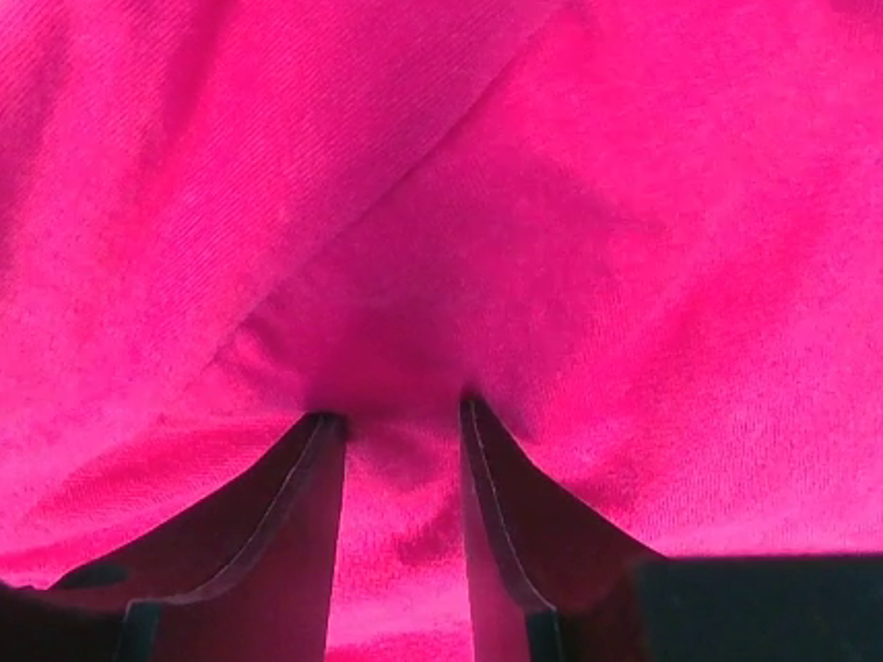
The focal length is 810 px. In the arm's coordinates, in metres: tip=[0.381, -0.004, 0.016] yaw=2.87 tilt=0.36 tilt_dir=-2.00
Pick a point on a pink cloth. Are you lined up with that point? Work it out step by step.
Pink cloth: pixel (597, 122)
Where the gripper would land: (397, 420)
Gap right in the image ≈ 0.031 m
Gap up in the image ≈ 0.055 m
Image right, in the arm's axes = (cos(yaw), sin(yaw)) = (cos(2.87), sin(2.87)) = (-0.963, 0.268)
Image up, in the arm's axes = (-sin(yaw), cos(yaw)) = (-0.268, -0.963)
Move = gap right · image right + gap up · image up = 0.031 · (-0.963, 0.268) + 0.055 · (-0.268, -0.963) = (-0.045, -0.045) m
Target = tip + move = (0.381, -0.004) + (-0.045, -0.045) = (0.336, -0.049) m
Length of the move = √((-0.045)² + (-0.045)²) = 0.064 m
Lined up (within 0.02 m)? 0.064 ≥ 0.02, so no
